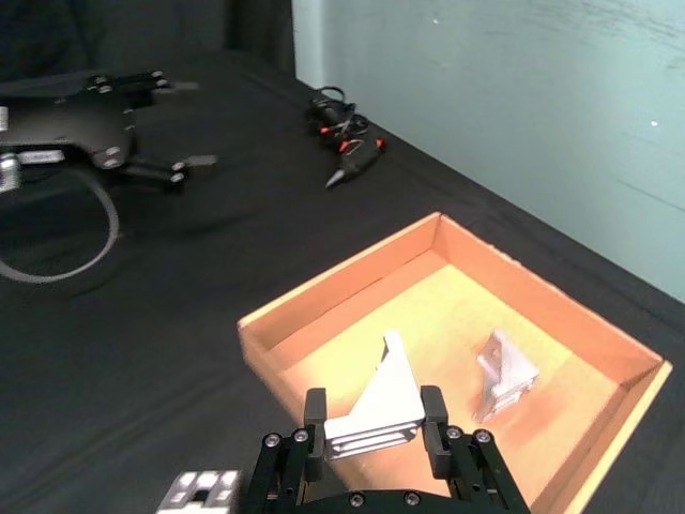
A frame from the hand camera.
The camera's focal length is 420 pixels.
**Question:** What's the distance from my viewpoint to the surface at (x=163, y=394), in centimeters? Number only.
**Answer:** 27.1

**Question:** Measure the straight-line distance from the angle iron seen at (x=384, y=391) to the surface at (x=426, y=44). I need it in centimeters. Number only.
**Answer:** 78.4

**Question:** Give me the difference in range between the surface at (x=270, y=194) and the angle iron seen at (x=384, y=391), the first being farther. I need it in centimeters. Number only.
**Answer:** 28.8

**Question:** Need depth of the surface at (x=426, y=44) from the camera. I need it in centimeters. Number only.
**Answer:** 78.0

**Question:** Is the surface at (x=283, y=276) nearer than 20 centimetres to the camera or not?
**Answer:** no

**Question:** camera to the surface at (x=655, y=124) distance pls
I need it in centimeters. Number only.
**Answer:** 55.2

